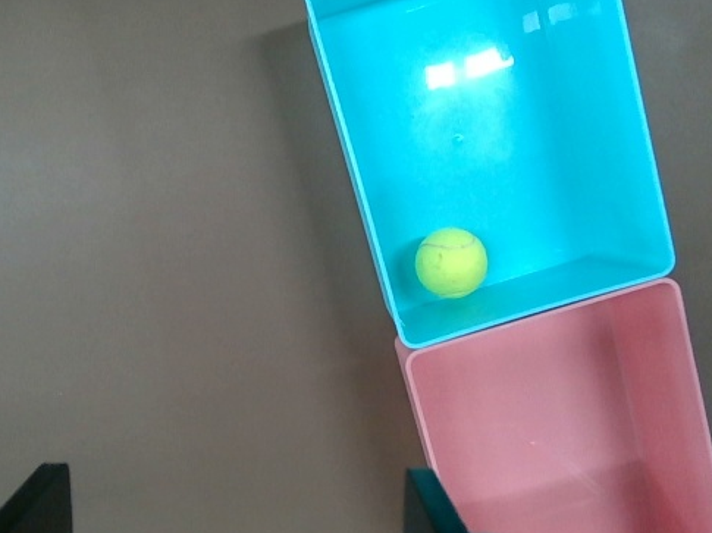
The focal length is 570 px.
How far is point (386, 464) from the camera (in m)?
0.60
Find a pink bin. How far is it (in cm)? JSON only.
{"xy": [561, 419], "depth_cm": 59.3}
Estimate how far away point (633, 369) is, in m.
0.57
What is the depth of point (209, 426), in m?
0.59
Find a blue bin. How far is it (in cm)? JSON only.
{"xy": [473, 47], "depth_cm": 54.9}
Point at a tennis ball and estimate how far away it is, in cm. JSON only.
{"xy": [449, 256], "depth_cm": 51.7}
